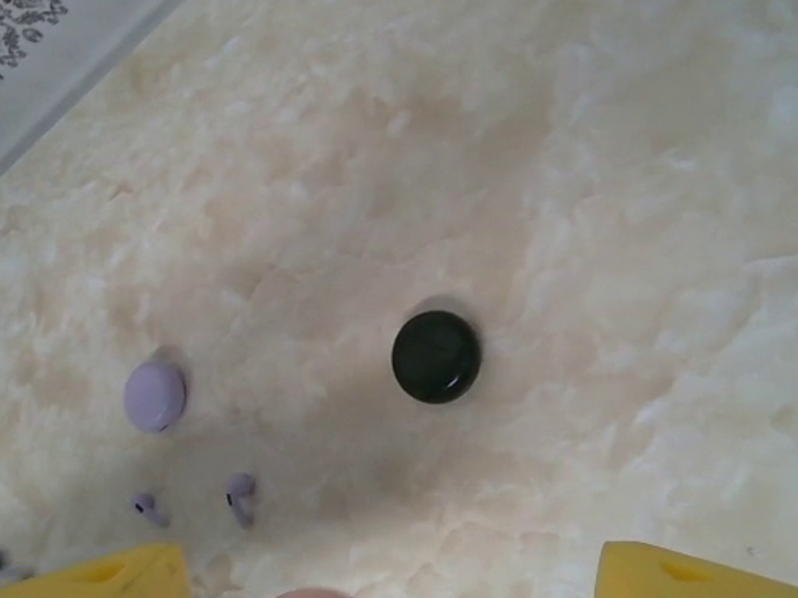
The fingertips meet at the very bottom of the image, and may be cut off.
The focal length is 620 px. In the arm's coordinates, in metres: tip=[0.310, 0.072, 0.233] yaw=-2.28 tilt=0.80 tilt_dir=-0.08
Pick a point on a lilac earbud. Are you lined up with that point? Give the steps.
Lilac earbud: pixel (242, 482)
Spot straight below the gripper: (641, 484)
Error right in the image ≈ -0.237 m
Error up in the image ≈ -0.005 m
Image right, in the arm's axes = (cos(yaw), sin(yaw)) = (cos(-2.28), sin(-2.28)) = (-0.651, -0.759)
Image up, in the arm's axes = (-sin(yaw), cos(yaw)) = (0.759, -0.651)
Move = error right × image right + error up × image up = -0.237 × (-0.651, -0.759) + (-0.005) × (0.759, -0.651) = (0.150, 0.183) m
New position = tip + move = (0.310, 0.072) + (0.150, 0.183) = (0.460, 0.255) m
Distance to move = √(0.150² + 0.183²) = 0.237 m
Lined up (within 0.02 m)? 0.237 ≥ 0.02, so no
